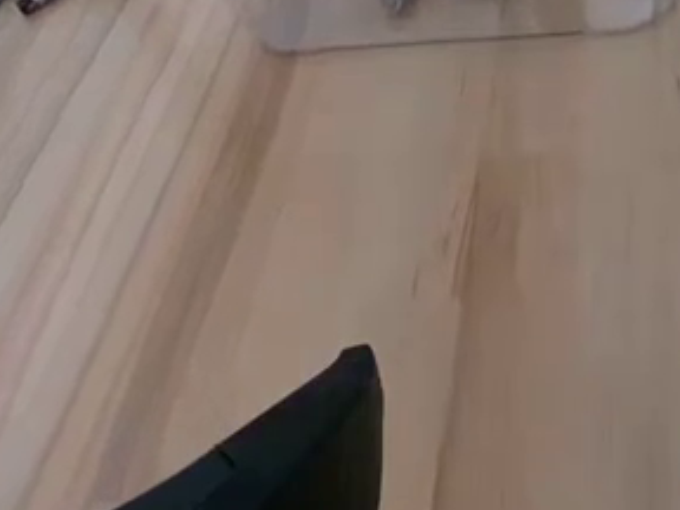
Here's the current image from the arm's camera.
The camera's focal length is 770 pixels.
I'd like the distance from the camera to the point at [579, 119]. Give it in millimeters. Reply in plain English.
Close to 334 mm.
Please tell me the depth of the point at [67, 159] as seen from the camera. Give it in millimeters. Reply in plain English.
That's 445 mm.
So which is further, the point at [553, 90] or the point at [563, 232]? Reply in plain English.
The point at [553, 90] is more distant.
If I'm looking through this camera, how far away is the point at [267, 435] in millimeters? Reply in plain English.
Maybe 80 mm.
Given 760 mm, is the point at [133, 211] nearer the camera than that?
yep
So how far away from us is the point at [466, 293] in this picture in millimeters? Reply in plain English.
That's 303 mm.
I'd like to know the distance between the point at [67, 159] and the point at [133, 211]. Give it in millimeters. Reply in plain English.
About 71 mm.
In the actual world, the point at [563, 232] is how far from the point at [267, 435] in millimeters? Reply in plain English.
Best guess: 246 mm.
